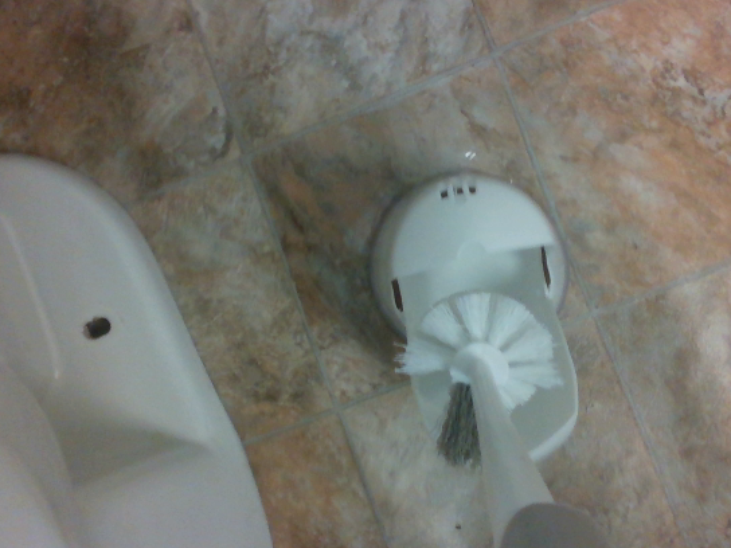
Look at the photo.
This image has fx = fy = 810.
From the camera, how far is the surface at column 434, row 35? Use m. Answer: 0.596 m
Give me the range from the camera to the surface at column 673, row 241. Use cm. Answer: 57.2 cm
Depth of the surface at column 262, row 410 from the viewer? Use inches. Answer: 23.8 in
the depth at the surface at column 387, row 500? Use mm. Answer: 593 mm
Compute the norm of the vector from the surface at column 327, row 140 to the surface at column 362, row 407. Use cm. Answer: 19.9 cm
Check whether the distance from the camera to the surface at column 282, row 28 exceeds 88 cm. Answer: nope
